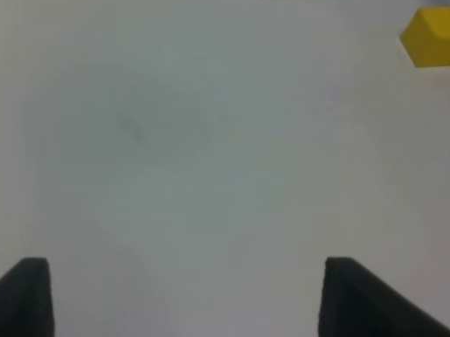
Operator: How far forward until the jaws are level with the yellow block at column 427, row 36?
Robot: 36.4 cm from the fingertips.
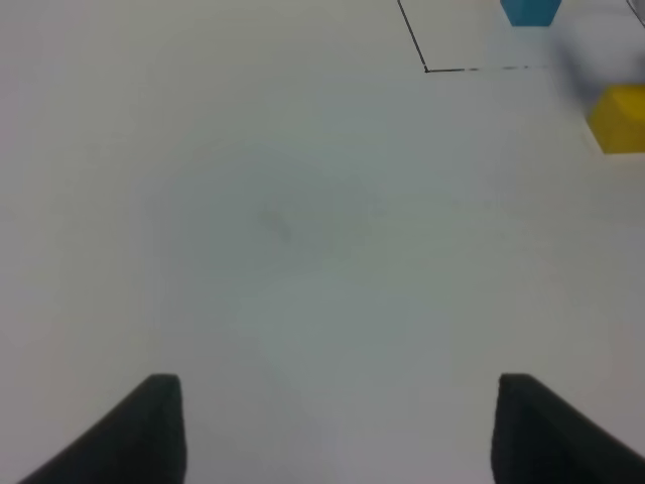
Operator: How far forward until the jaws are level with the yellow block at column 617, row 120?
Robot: 36.4 cm from the fingertips.
